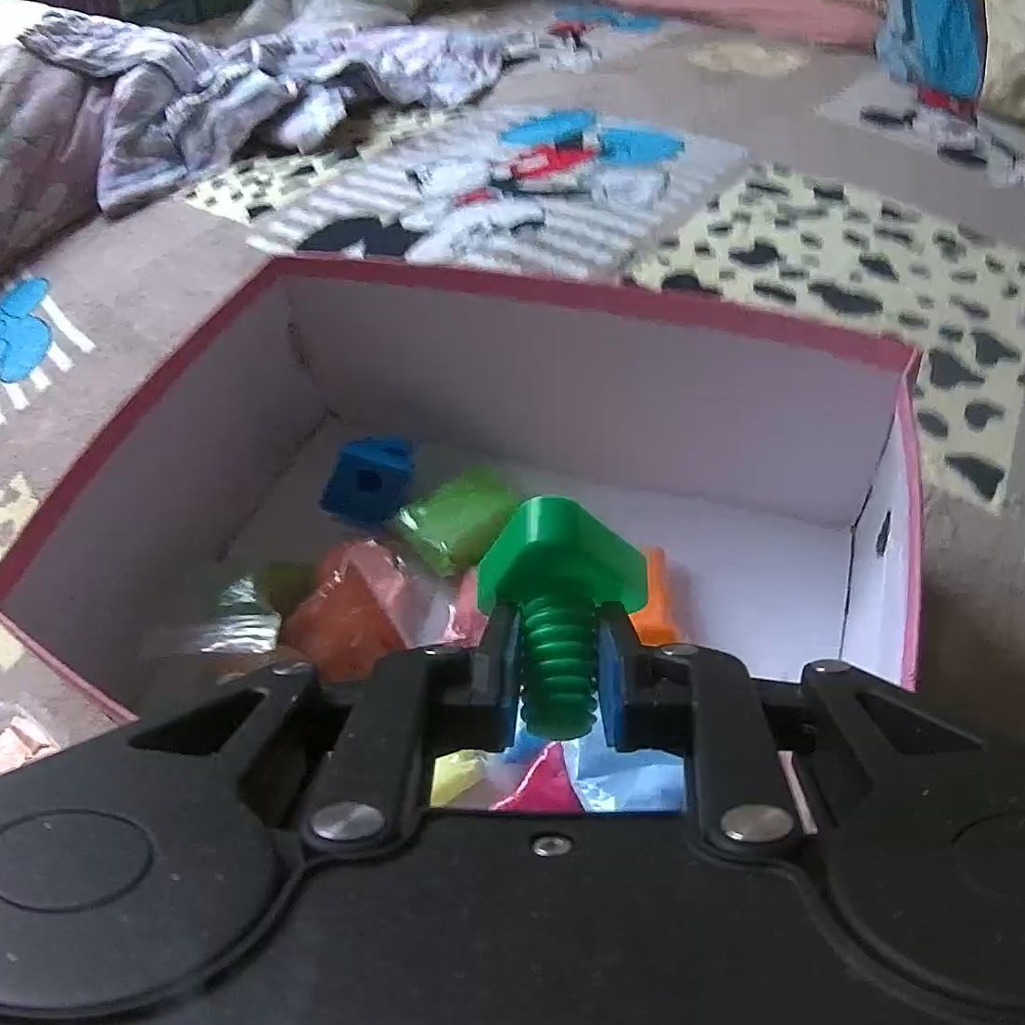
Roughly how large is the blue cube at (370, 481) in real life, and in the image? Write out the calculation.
Physical size ≈ 4.2 cm
Edge pixels: (354, 526), (388, 437)
Size in the image = √((388 - 354)² + (526 - 437)²) = 95 px
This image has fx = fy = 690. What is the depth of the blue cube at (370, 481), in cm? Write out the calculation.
Distance from the camera = focal length · physical size / size in the image = 690 · 4.2 / 95 = 30.5 cm
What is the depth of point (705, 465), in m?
0.286
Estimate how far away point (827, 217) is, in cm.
47.2
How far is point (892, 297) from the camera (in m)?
0.402
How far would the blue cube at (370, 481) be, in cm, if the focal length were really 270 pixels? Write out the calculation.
Distance from the camera = focal length · physical size / size in the image = 270 · 4.2 / 95 = 11.9 cm
